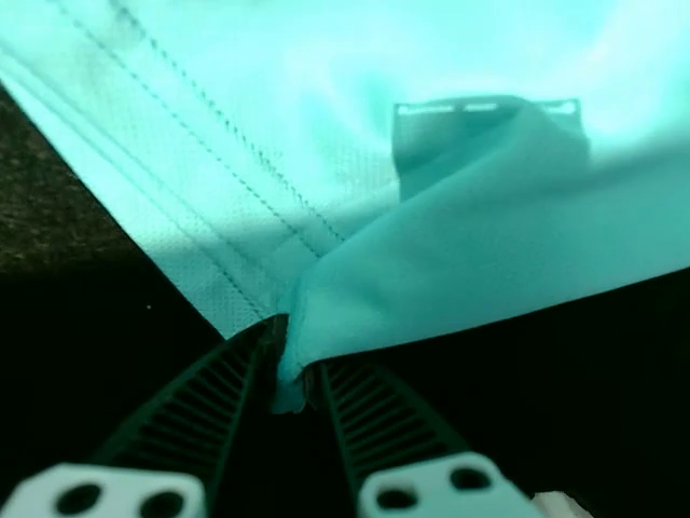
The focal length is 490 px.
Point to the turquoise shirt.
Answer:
(431, 237)

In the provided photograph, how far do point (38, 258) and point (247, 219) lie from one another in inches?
2.08

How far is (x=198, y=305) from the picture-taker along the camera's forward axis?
0.424ft

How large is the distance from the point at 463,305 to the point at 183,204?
7.4 cm

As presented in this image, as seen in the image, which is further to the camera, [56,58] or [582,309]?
[582,309]

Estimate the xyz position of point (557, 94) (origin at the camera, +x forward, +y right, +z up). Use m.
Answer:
(0.115, 0.052, 0.037)

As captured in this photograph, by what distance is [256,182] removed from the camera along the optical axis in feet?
0.385

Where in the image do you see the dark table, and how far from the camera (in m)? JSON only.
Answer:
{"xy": [65, 302], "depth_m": 0.128}

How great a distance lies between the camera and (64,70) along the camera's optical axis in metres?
0.104

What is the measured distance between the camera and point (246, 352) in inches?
4.47

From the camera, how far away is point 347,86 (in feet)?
0.365

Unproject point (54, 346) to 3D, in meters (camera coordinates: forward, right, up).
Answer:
(0.135, -0.077, -0.026)

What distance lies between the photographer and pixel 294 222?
0.401ft

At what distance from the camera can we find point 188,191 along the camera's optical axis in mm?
116

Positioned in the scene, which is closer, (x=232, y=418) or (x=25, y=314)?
(x=232, y=418)

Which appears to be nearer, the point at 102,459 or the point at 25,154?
the point at 102,459

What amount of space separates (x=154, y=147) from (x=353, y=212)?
0.048m

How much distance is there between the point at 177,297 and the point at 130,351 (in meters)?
0.024

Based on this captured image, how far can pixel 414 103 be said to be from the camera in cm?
11.3
